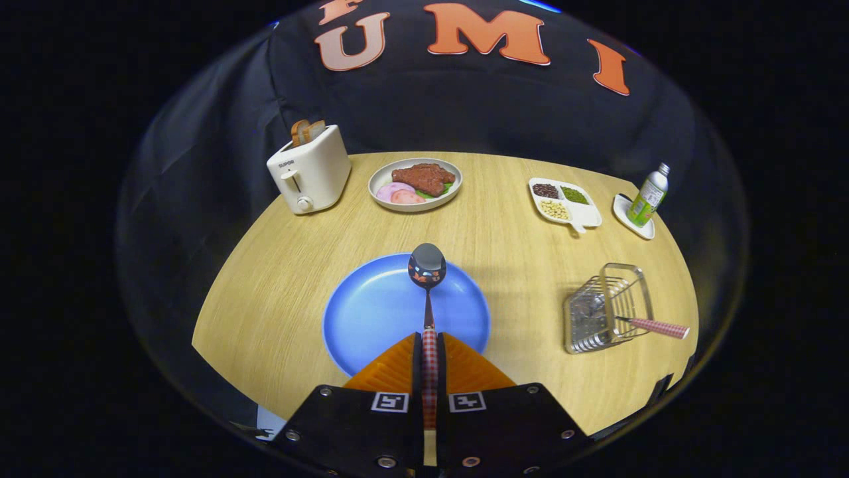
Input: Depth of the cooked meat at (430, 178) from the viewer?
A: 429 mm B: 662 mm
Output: A
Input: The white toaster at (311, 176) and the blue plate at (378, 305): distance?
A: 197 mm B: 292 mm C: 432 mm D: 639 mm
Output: B
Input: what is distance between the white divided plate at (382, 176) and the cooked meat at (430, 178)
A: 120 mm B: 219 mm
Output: A
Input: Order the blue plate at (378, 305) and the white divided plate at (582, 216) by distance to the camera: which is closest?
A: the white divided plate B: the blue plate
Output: B
